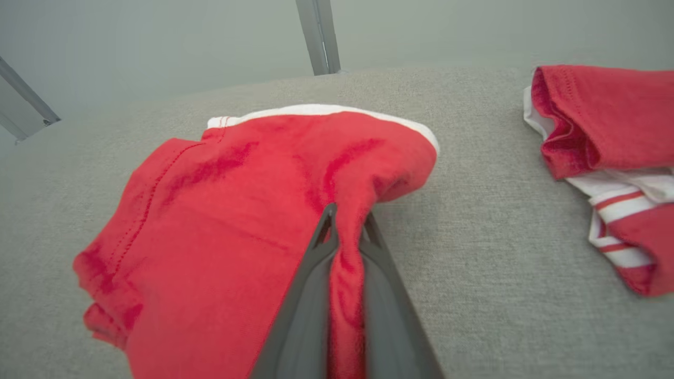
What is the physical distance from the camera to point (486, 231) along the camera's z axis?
0.158 metres

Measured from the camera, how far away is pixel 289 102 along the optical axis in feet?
1.007

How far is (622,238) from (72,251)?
377 millimetres

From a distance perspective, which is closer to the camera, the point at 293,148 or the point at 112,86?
the point at 293,148

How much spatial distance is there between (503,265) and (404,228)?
0.058 metres

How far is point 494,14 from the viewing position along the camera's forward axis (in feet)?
1.775

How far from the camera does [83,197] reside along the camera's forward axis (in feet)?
0.824

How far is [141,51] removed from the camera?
2.230 ft

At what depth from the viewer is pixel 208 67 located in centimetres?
69.3

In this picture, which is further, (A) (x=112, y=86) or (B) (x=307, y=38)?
(A) (x=112, y=86)

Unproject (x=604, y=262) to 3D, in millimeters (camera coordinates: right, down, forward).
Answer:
(146, 40, 135)

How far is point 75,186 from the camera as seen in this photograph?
10.60 inches

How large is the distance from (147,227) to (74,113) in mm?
1143

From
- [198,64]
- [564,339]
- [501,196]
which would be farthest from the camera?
[198,64]

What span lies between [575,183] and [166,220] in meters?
0.245

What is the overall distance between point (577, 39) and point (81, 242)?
0.910 metres

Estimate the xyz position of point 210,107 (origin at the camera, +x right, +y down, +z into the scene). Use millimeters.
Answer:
(-166, -108, 341)

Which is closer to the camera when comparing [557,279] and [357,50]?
[557,279]

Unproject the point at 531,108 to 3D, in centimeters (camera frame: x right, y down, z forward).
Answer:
(15.6, -6.5, 20.4)

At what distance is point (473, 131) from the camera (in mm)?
219

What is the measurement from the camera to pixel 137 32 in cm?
64.4

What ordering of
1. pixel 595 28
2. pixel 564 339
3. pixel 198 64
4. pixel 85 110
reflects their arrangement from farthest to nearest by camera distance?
pixel 85 110, pixel 198 64, pixel 595 28, pixel 564 339

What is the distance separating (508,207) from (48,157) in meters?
0.542
